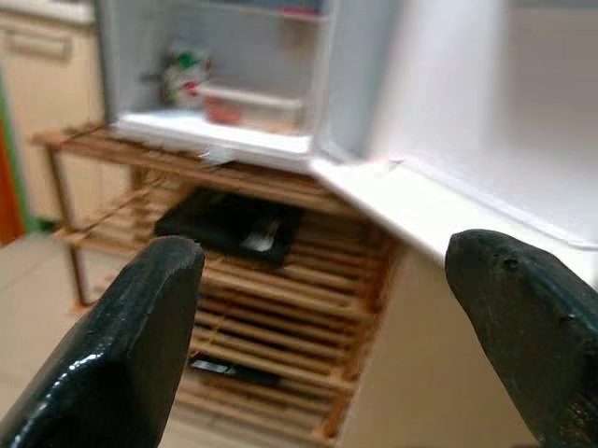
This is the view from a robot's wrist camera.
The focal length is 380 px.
How far from point 351,374 is point 132,73 in cm?

66.0

Who is nearer to the camera, point 342,57 or point 538,323?

point 538,323

How far would I have to move to get from point 212,373 to point 342,57 in a straight line in cm?

77.4

Find the difference in distance from the camera, point 212,373 versus point 140,259. [cm]

81.1

How far away from the viewer does point 351,374 sit in cm?

73.2

Depth reading at point 132,73 in cm?

59.1

Tell me the distance from the viewpoint to point 236,124. [cm]

63.9

what's the real distance point 236,124 to point 538,323
[cm]

61.7

